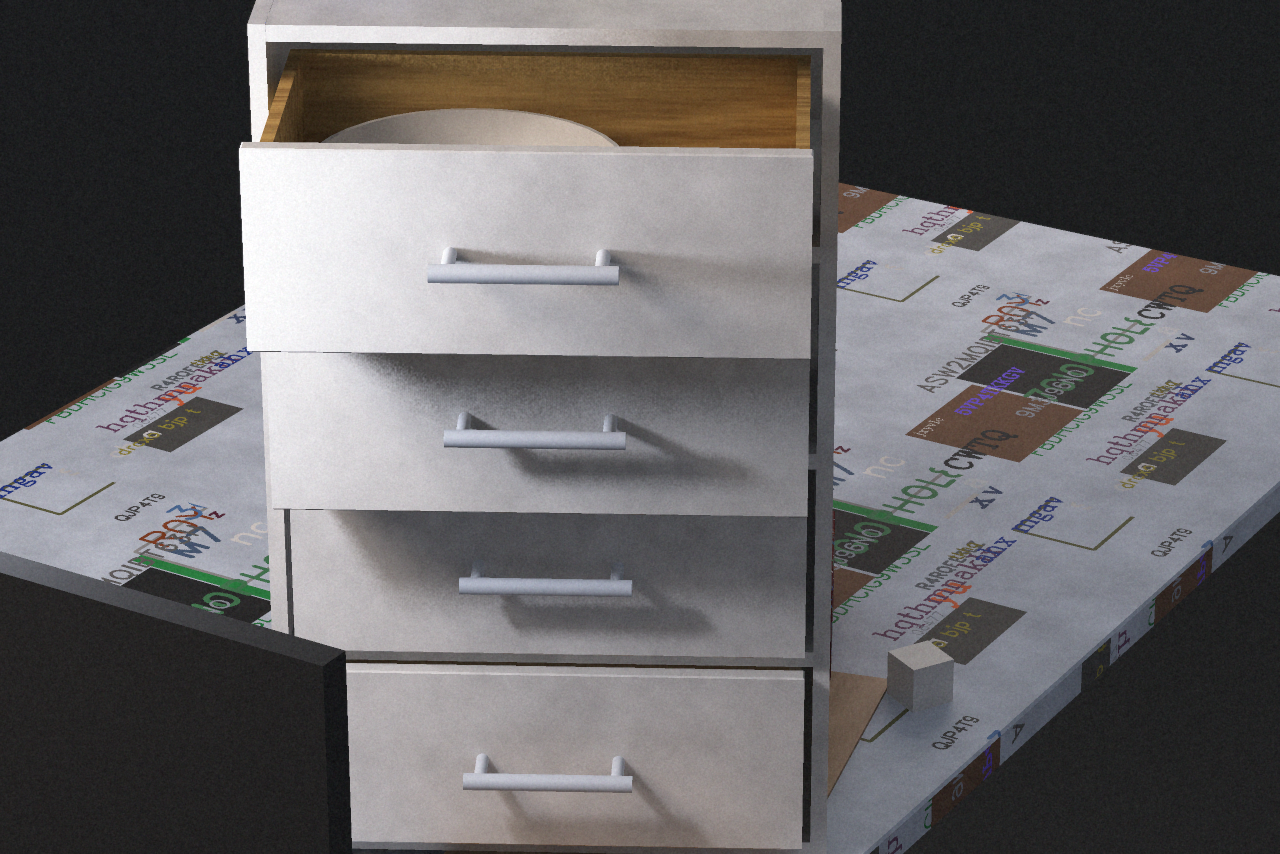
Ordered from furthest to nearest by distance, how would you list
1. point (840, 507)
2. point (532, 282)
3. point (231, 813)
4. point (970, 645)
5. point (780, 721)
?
point (840, 507) > point (970, 645) > point (780, 721) > point (532, 282) > point (231, 813)

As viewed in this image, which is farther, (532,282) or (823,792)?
(823,792)

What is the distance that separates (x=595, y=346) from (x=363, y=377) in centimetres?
17.3

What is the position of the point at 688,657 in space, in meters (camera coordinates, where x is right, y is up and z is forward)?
(0.031, -0.146, 2.785)

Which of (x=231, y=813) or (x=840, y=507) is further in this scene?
(x=840, y=507)

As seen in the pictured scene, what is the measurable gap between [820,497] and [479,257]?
1.145ft

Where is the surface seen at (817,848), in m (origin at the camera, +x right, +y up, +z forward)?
(0.115, -0.273, 2.838)

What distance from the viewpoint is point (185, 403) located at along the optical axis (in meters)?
3.507

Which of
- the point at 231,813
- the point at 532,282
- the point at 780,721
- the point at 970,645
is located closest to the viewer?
the point at 231,813

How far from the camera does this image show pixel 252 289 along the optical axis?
2502 mm

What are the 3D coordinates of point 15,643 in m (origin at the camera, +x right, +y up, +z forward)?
(-0.330, -0.114, 2.316)

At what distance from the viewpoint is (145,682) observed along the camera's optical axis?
2276 mm

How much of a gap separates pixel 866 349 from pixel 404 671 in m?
0.912

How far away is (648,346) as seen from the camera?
8.225ft

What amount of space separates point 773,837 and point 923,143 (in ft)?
12.141

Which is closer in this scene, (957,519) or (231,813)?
(231,813)

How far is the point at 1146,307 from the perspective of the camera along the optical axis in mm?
3685

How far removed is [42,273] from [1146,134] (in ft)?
5.421

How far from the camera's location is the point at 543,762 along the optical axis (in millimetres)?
2807

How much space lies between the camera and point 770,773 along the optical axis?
280.4cm

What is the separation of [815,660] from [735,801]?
4.30 inches

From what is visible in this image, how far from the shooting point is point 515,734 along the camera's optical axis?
279.9cm

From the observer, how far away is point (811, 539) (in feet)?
9.613
